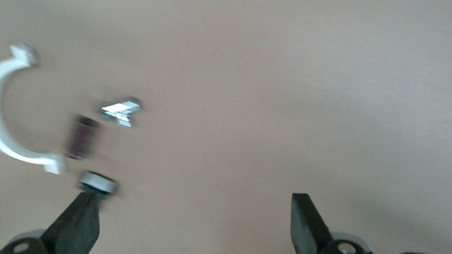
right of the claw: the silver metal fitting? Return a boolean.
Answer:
false
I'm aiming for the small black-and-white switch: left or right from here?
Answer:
left
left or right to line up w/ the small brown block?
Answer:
left
